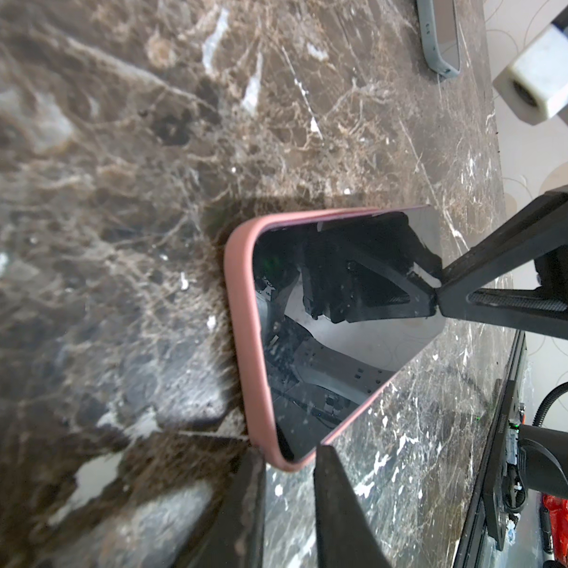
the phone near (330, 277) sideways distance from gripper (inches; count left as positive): -0.6
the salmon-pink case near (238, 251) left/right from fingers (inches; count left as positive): +0.5
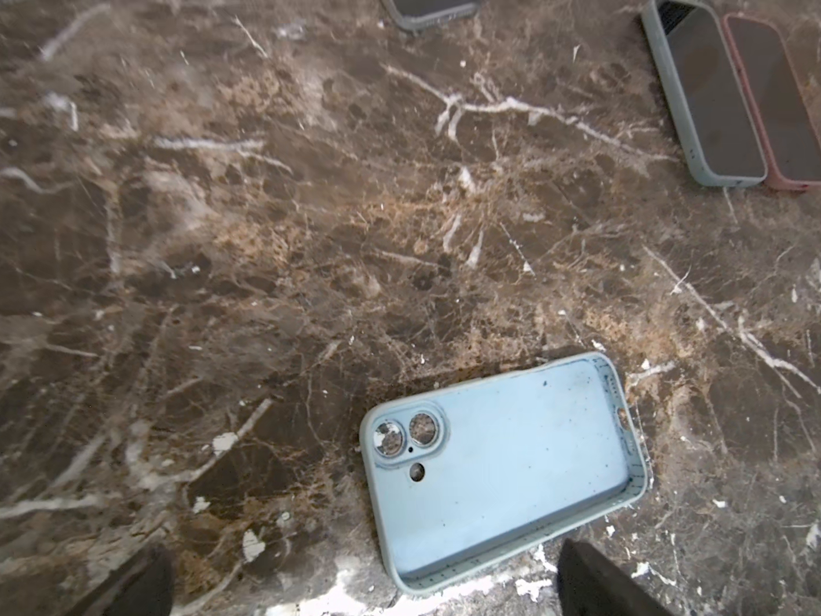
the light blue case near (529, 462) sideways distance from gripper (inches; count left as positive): -3.3
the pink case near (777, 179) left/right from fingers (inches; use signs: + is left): -12.9
